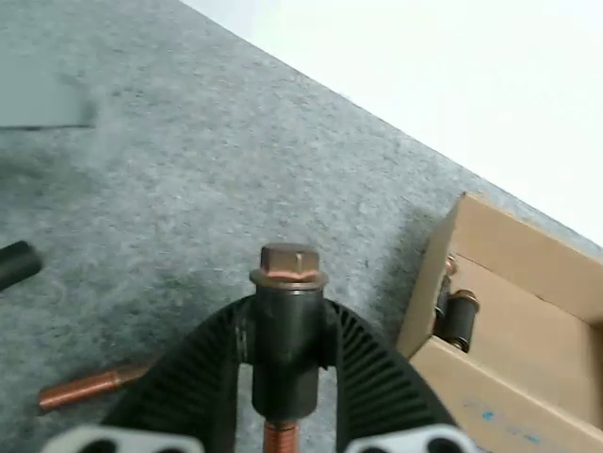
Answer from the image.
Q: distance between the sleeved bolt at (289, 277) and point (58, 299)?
The distance of the sleeved bolt at (289, 277) from point (58, 299) is about 153 mm.
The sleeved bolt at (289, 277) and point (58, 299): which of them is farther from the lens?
Between the sleeved bolt at (289, 277) and point (58, 299), the object deeper in the scene is point (58, 299).
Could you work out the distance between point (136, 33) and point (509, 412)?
As the crow flies, point (136, 33) to point (509, 412) is 449 mm.
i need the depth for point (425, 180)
The depth of point (425, 180) is 412 mm.
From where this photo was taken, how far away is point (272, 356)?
The range from the camera to point (272, 356) is 114 mm.
